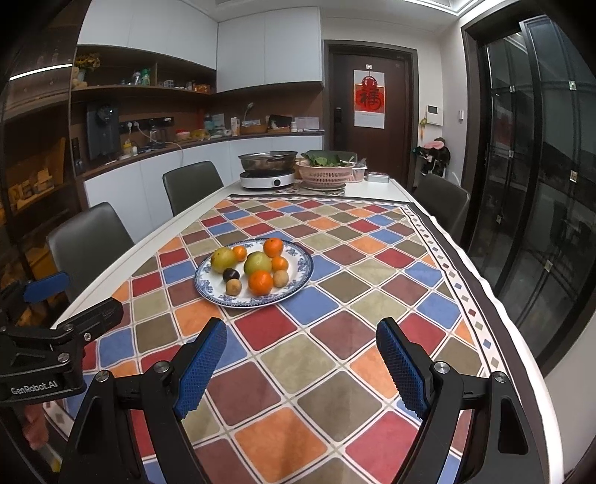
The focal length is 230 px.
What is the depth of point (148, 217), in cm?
110.4
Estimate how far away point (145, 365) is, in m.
0.230
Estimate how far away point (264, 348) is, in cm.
27.4
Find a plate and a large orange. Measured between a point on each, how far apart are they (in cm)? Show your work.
Plate: pixel (209, 285), depth: about 37.4 cm
Large orange: pixel (259, 281), depth: about 34.3 cm
Difference in the image plane: about 9.6 cm
Depth difference = 37.4 - 34.3 = 3.1 cm
Total distance = sqrt(difference in the image plane^2 + depth difference^2) = sqrt(9.6^2 + 3.1^2) = 10.1 cm
